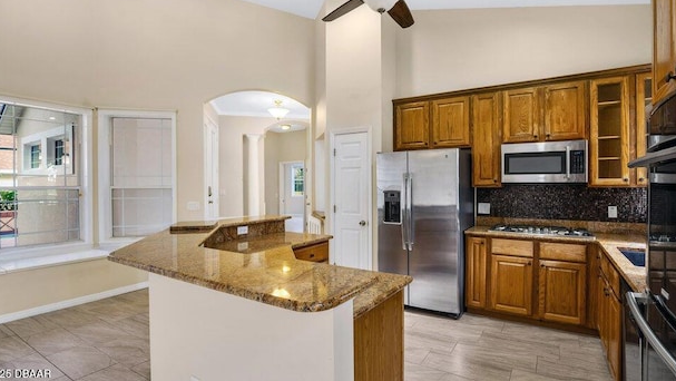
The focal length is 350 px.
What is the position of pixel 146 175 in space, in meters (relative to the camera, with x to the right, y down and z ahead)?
(-2.57, -0.20, 4.68)

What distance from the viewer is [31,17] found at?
146 inches

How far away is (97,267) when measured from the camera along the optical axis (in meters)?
4.17

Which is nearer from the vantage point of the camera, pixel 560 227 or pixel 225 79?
pixel 560 227

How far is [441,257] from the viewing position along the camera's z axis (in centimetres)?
365

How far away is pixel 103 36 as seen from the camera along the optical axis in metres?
4.18

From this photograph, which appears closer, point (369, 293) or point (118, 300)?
point (369, 293)

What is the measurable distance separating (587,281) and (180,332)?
3.27 m

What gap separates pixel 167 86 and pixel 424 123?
3362 mm

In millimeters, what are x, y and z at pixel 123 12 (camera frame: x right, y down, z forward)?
(-2646, -2185, 4297)

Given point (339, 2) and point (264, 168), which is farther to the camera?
point (264, 168)

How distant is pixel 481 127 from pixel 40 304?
5.12 metres

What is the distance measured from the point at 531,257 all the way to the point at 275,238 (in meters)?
2.40

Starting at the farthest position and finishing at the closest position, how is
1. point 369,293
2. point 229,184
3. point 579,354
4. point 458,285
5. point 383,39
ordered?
point 229,184 → point 383,39 → point 458,285 → point 579,354 → point 369,293

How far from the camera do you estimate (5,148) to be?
3.72 m

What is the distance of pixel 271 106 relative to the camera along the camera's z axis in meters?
7.77

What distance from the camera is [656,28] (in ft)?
4.88

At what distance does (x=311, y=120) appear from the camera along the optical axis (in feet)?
19.3

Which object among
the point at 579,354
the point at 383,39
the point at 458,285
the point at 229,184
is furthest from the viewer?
the point at 229,184

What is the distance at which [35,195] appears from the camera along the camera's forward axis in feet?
13.0

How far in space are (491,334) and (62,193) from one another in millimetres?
4957

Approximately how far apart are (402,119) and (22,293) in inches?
180

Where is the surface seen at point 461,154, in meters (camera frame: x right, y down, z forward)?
(1.26, -0.37, 3.64)
